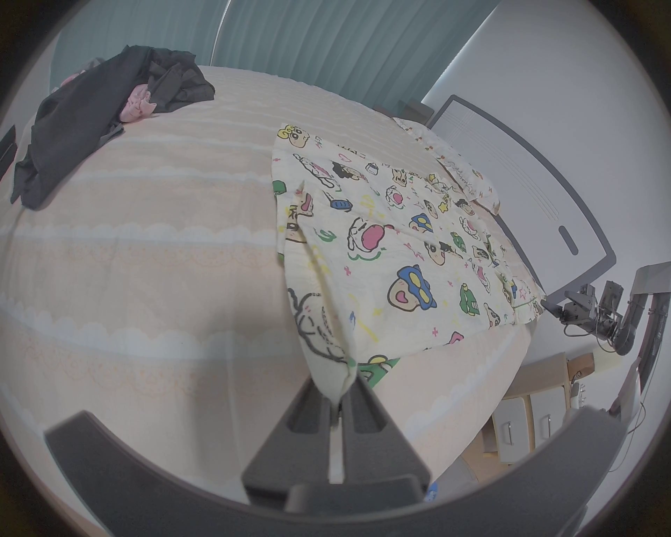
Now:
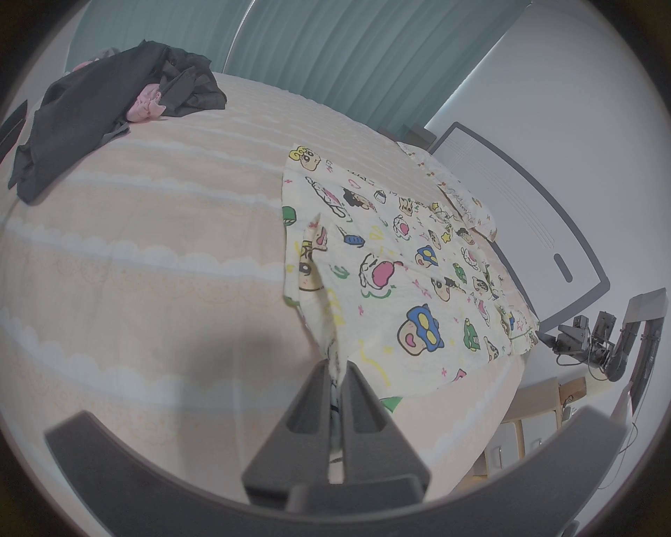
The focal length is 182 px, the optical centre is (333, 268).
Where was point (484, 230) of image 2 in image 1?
[487, 203]
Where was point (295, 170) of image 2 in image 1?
[283, 148]
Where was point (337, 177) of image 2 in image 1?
[327, 152]
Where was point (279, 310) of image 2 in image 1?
[269, 270]
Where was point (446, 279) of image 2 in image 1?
[440, 243]
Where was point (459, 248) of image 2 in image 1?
[458, 217]
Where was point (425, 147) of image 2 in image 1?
[423, 122]
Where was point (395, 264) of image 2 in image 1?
[386, 228]
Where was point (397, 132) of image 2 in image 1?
[394, 108]
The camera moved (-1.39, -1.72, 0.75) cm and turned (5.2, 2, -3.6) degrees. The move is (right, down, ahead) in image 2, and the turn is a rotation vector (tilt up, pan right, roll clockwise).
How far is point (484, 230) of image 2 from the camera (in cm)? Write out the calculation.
In image 1: (487, 203)
Lens distortion: too large to triangulate
Depth by eye ≈ 73.7 cm
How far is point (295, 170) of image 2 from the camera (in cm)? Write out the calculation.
In image 1: (283, 148)
Lens distortion: too large to triangulate
Depth by eye ≈ 20.4 cm
